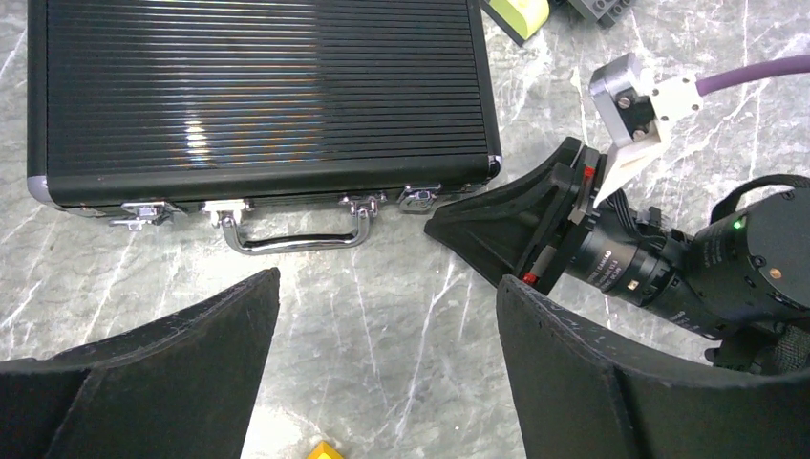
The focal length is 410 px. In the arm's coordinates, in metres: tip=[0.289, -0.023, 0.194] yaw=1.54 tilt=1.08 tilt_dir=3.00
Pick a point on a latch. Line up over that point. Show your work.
Latch: at (417, 196)
Going straight down, the gripper lands at: (349, 295)
Error right in the image ≈ 0.044 m
Error up in the image ≈ 0.070 m
Image right, in the arm's axes = (cos(yaw), sin(yaw)) = (cos(1.54), sin(1.54)) = (0.031, 1.000)
Image up, in the arm's axes = (-sin(yaw), cos(yaw)) = (-1.000, 0.031)
Move = error right * image right + error up * image up = 0.044 * (0.031, 1.000) + 0.070 * (-1.000, 0.031) = (-0.069, 0.046) m
Goal = tip + move = (0.289, -0.023) + (-0.069, 0.046) = (0.220, 0.023) m
Distance to move = sqrt((-0.069)^2 + 0.046^2) = 0.083 m
Lined up before the move (within 0.02 m)? 0.083 >= 0.02, so no
